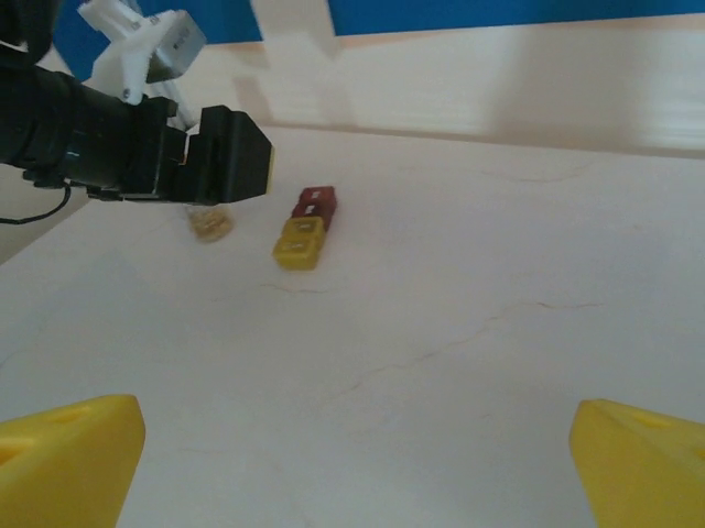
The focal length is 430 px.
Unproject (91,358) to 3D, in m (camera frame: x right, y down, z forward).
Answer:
(-0.249, 0.091, 0.414)

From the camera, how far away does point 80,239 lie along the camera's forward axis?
585 mm

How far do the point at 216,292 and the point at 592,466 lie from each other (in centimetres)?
40.3

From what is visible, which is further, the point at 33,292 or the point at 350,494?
the point at 33,292

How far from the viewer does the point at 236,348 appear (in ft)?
1.26

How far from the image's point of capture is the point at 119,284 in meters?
0.49

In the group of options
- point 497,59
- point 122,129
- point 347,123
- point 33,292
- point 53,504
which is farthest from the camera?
point 347,123

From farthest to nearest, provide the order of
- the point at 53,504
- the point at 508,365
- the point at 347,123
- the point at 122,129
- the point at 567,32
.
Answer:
the point at 347,123 → the point at 567,32 → the point at 508,365 → the point at 122,129 → the point at 53,504

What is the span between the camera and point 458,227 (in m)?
0.43

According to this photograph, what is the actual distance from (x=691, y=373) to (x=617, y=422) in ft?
0.88

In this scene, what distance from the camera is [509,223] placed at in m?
0.42

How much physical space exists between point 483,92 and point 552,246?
0.23 m

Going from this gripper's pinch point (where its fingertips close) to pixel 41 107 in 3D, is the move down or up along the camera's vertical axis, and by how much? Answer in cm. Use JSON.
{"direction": "up", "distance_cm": 11.3}

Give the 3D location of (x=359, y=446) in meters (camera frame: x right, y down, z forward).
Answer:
(0.006, 0.124, 0.294)

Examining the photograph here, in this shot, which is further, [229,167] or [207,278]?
[207,278]

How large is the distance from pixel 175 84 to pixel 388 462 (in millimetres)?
768

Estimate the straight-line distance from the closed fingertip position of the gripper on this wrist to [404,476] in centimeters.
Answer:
20.9

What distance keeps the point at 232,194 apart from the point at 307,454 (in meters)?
0.18

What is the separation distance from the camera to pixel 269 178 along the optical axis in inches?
11.92

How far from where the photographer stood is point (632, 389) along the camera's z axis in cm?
28.0

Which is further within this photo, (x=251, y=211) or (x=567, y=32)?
(x=251, y=211)

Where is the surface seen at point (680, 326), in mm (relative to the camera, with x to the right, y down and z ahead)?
(234, 44, 304)

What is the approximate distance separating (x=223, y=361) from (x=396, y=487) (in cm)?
18.3

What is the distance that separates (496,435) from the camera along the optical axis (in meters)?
0.28

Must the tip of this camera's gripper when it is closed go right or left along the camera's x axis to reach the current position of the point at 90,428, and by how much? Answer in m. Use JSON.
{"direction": "left", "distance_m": 0.049}

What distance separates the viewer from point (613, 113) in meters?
0.45

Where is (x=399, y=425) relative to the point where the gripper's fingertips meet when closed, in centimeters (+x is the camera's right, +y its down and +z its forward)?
(3.2, 7.8, 20.5)
